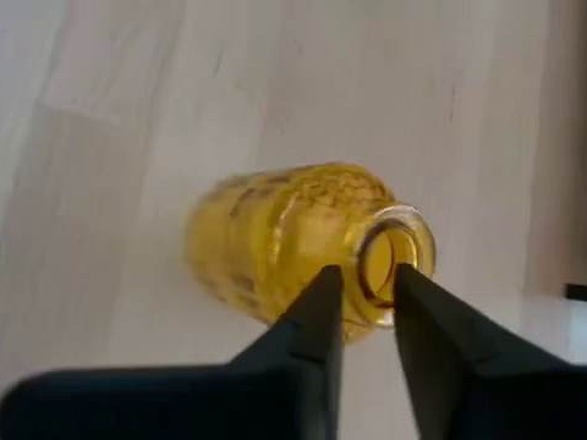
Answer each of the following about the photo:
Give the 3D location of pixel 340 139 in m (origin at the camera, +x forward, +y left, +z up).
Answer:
(0.214, -0.026, 0.043)

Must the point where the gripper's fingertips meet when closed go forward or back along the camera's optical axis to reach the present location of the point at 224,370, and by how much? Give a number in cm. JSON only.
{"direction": "back", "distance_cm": 7.1}

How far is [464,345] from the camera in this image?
0.062 meters

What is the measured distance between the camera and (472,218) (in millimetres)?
237

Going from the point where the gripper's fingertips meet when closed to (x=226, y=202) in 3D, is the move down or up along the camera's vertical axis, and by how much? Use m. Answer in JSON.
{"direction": "up", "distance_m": 0.026}

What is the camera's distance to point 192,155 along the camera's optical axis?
0.190m

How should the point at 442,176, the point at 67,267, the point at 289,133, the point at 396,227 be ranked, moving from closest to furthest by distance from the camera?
the point at 396,227, the point at 67,267, the point at 289,133, the point at 442,176

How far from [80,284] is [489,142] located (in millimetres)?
239

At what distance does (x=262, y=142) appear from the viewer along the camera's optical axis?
0.657 ft

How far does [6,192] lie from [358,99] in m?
0.168

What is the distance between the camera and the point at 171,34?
191 millimetres

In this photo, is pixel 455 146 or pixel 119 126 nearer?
pixel 119 126

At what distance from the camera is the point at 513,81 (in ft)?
0.838

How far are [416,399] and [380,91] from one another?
0.593 feet

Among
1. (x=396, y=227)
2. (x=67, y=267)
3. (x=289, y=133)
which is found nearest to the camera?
(x=396, y=227)

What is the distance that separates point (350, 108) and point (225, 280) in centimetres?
11.7

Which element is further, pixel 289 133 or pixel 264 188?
pixel 289 133

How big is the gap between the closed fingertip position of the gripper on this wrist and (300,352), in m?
0.050

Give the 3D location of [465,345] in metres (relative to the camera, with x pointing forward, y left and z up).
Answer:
(0.062, -0.028, -0.020)

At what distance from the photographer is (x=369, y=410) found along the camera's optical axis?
0.207m

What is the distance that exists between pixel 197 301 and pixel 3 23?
139 mm

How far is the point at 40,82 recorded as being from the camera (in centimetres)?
17.4

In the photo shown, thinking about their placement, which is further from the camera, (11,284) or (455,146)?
(455,146)

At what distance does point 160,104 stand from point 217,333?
0.355ft

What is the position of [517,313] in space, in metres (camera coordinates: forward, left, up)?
(0.243, -0.144, -0.060)

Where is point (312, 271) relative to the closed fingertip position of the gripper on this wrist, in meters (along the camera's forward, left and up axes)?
(0.010, 0.014, 0.004)

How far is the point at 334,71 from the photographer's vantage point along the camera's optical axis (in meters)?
0.215
